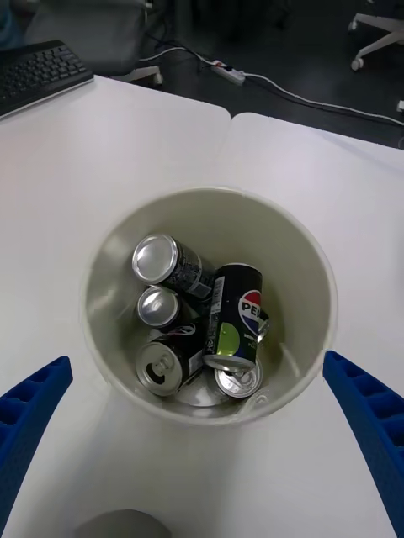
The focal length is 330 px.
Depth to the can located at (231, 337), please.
31.3 centimeters.
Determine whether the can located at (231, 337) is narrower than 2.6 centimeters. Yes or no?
No.
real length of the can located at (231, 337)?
11.1 centimeters.
